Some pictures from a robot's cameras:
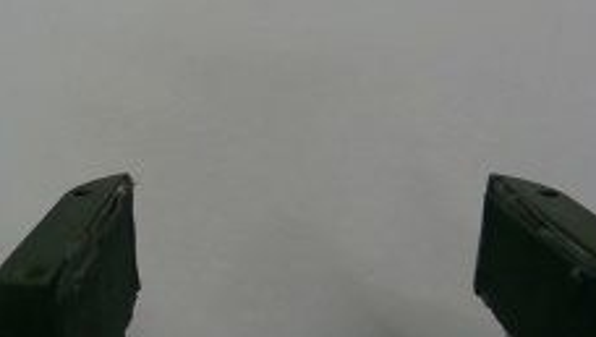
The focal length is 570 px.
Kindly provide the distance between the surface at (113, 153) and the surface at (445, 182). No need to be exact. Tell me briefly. Roughly 9 cm.
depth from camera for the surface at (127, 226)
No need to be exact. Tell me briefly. About 9 cm from the camera.
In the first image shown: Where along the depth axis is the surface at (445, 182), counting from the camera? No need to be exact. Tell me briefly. I'd say 15 cm.
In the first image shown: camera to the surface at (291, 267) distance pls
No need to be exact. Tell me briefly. It's roughly 13 cm from the lens.
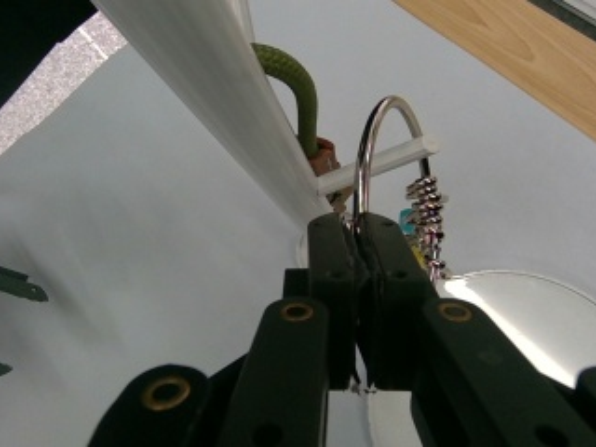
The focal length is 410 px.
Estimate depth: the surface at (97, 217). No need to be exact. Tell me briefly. That's 35 cm.
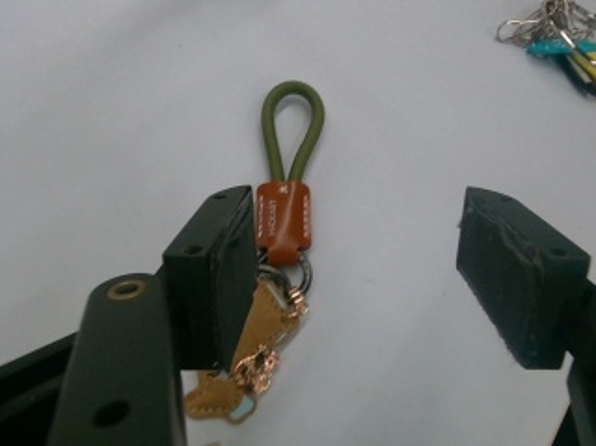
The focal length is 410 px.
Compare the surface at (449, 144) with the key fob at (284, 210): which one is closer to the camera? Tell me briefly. The key fob at (284, 210) is closer to the camera.
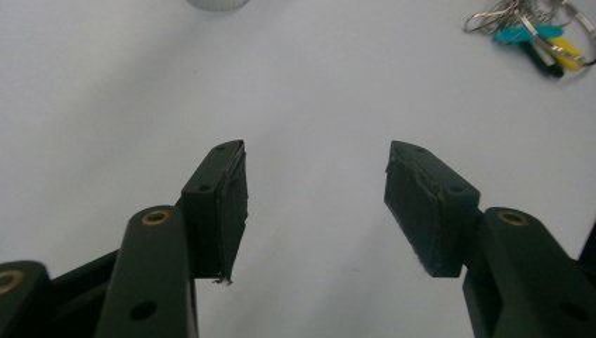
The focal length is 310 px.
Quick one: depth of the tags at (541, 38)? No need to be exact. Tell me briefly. It's 23 cm away.
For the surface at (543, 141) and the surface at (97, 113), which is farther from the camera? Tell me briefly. The surface at (543, 141), I'd say.
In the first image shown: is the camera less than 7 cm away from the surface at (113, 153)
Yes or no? no
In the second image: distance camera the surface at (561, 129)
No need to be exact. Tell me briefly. I'd estimate 28 cm.
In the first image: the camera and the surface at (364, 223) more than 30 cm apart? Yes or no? no
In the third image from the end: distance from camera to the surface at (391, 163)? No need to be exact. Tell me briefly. 12 cm.
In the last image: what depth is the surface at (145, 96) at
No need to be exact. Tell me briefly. Depth: 20 cm.
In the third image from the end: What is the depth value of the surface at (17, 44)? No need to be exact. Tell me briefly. Approximately 104 cm.
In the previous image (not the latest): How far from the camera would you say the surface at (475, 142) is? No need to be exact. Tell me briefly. It's roughly 24 cm from the lens.
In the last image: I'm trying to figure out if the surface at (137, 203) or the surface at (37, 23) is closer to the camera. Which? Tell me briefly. the surface at (137, 203)
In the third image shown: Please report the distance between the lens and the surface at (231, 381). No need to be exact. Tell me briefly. Depth: 16 cm.
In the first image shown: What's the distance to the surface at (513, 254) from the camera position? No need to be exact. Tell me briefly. It's roughly 9 cm from the lens.
